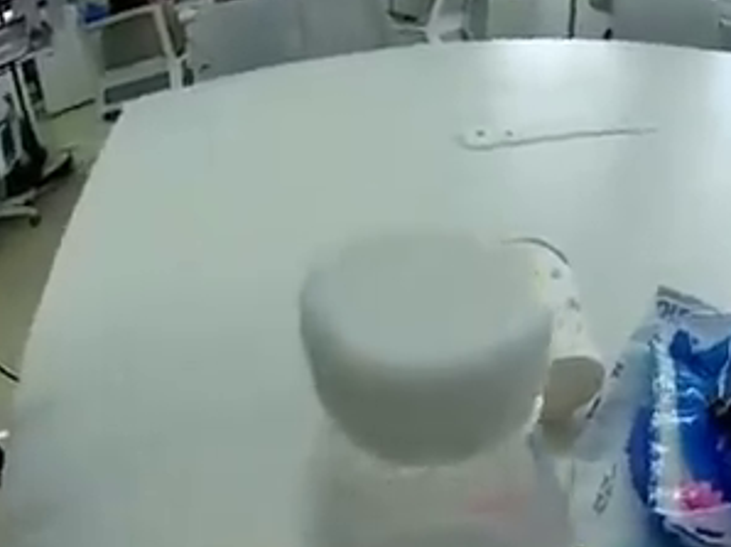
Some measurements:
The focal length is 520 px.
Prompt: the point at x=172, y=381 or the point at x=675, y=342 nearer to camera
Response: The point at x=675, y=342

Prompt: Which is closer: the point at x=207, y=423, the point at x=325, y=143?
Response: The point at x=207, y=423

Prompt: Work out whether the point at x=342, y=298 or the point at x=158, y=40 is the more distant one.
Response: The point at x=158, y=40

